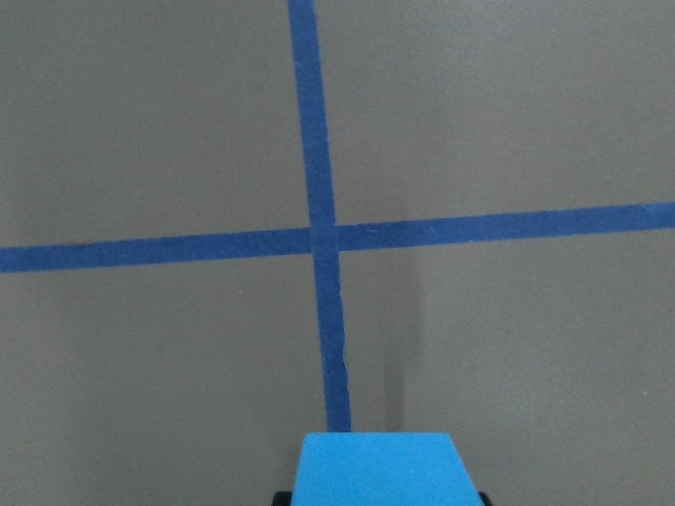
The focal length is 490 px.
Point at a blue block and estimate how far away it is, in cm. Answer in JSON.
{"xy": [348, 468], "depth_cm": 13.9}
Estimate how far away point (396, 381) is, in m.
0.19
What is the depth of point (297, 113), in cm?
18.0
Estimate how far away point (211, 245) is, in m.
0.19
